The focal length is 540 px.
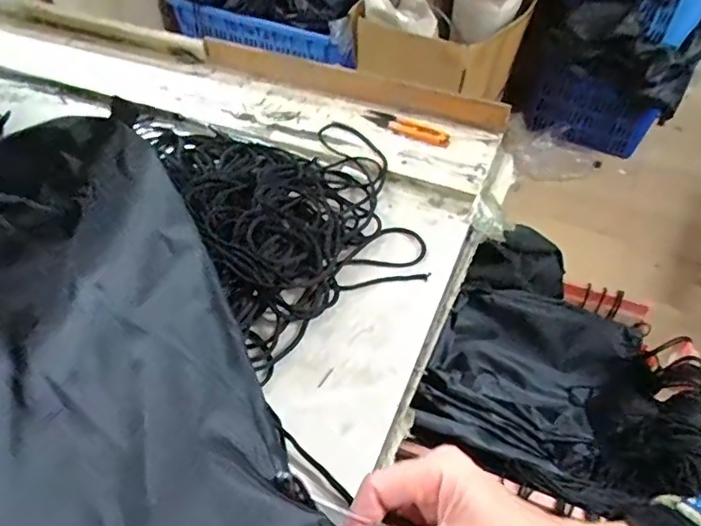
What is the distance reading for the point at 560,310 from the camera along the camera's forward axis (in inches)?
36.98

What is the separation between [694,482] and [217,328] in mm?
766

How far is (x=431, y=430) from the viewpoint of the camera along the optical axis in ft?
2.48

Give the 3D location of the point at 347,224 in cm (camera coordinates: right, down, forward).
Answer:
(-0.3, -3.5, 49.3)

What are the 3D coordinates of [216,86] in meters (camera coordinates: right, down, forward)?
(-0.157, -0.207, 0.635)

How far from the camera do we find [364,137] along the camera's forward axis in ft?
1.87

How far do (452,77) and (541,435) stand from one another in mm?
842

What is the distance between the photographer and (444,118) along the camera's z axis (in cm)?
58.9

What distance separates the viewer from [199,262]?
1.103ft

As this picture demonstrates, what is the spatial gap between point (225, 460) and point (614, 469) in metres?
0.76

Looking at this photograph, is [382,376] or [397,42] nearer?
[382,376]

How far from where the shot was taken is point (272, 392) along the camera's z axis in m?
0.38

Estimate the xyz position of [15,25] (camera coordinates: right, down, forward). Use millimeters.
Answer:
(-444, -315, 719)

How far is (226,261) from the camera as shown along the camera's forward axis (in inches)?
17.18

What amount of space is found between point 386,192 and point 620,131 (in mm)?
1457

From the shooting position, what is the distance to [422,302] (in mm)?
447

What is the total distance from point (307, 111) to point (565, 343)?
2.030ft

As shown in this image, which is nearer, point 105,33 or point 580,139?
point 105,33

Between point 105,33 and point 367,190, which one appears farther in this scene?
point 105,33

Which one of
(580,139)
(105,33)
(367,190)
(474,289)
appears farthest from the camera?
(580,139)

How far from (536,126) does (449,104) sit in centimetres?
131.3

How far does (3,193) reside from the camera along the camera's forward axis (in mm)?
406

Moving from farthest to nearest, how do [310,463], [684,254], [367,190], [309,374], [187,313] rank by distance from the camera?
1. [684,254]
2. [367,190]
3. [309,374]
4. [310,463]
5. [187,313]
